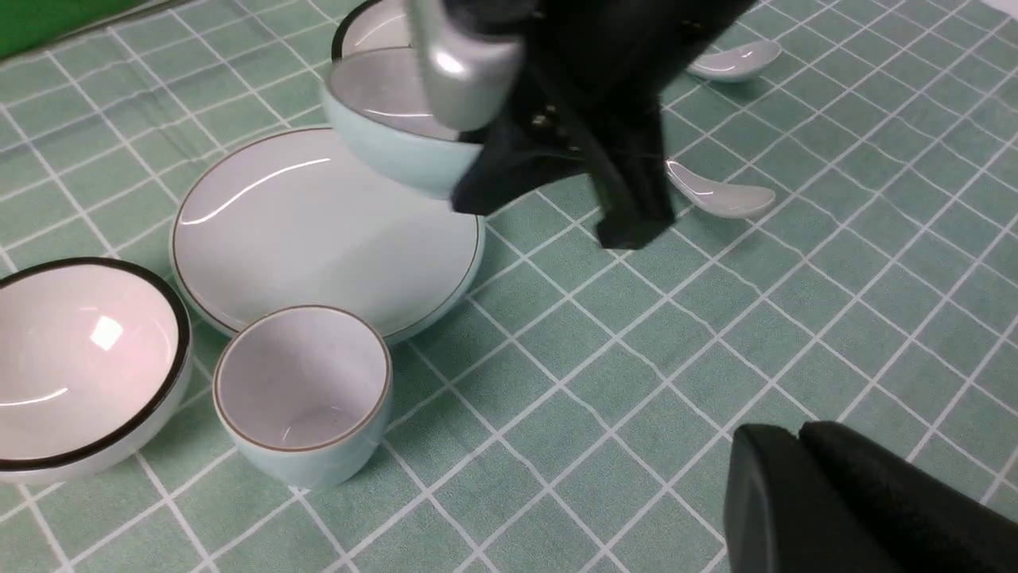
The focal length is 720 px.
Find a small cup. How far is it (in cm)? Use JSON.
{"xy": [302, 391], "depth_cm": 36.4}
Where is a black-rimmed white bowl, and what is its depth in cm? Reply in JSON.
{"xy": [80, 367], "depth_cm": 35.5}
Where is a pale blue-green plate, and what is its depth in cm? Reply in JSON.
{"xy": [302, 231], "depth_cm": 44.3}
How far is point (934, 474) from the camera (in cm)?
39.2
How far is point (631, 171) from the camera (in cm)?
24.3
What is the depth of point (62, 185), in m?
0.454
